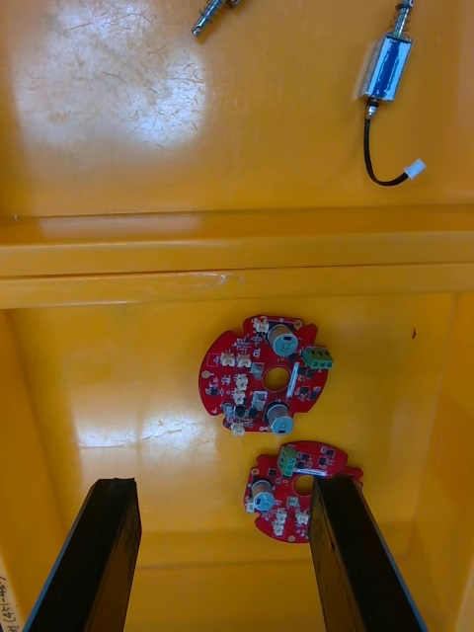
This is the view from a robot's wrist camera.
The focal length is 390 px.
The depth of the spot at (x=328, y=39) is twenty-one centimetres.
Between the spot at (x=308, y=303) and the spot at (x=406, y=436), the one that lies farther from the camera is the spot at (x=406, y=436).
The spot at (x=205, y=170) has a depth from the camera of twenty-three centimetres.
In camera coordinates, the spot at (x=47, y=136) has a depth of twenty-two centimetres.
